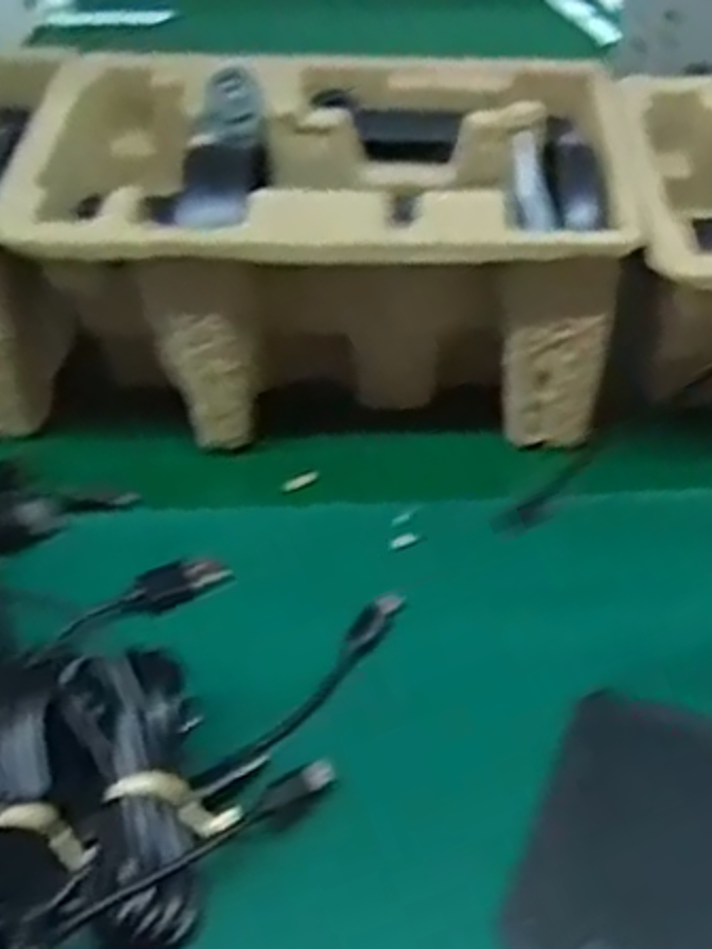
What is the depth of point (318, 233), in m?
0.458
